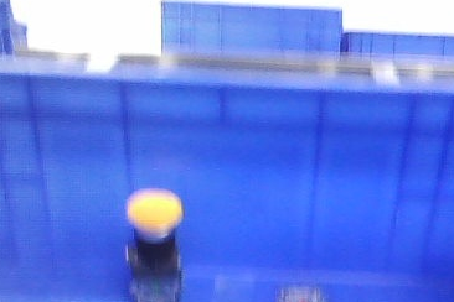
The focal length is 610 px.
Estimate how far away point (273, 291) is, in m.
0.472
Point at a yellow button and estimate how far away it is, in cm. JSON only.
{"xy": [154, 214], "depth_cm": 41.7}
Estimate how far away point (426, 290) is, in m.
0.482
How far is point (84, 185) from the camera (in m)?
0.454
